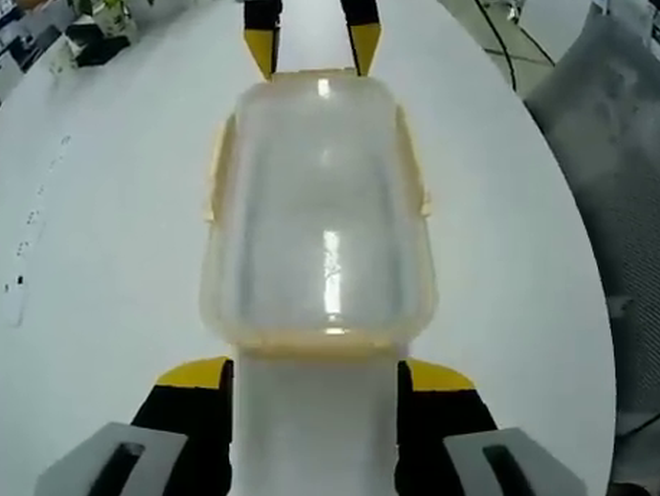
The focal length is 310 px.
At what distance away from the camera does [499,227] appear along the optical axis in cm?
22.2

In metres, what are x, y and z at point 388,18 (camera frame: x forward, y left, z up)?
(0.368, -0.096, 0.352)

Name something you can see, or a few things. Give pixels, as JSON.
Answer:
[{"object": "clear plastic food container", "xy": [319, 225]}, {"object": "cable", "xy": [476, 6]}, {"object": "round white table", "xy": [48, 297]}, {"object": "grey mesh chair", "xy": [653, 196]}]

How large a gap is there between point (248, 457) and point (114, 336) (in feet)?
0.45

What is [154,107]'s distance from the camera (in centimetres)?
29.4

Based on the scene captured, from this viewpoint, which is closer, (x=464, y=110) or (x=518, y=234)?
(x=518, y=234)

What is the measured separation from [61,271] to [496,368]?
382 mm

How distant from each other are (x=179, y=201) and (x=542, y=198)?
33.0 centimetres

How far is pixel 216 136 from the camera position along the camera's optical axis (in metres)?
0.27

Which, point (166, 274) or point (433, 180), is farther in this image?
point (433, 180)

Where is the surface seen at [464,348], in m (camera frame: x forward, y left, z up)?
(0.187, -0.092, -0.070)

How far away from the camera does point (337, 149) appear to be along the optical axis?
0.21 meters

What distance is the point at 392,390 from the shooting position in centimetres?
17.8

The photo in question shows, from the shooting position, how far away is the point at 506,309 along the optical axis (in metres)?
0.20

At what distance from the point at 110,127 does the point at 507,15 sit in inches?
134.09

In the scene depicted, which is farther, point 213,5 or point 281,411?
point 213,5

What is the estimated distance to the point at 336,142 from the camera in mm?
216

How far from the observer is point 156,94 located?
0.30m
